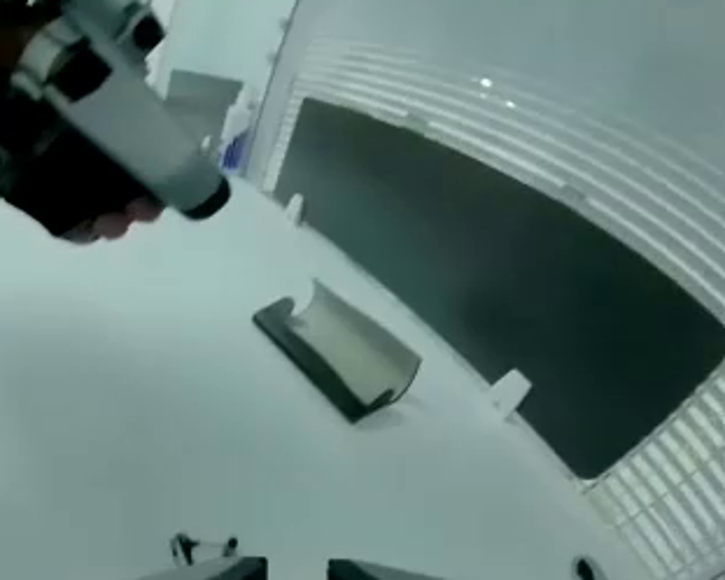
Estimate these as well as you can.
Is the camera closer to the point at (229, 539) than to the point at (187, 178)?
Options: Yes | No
No
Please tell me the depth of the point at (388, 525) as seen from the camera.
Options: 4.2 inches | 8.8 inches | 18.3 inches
8.8 inches
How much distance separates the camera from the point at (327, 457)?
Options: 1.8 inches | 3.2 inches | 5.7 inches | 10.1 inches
10.1 inches
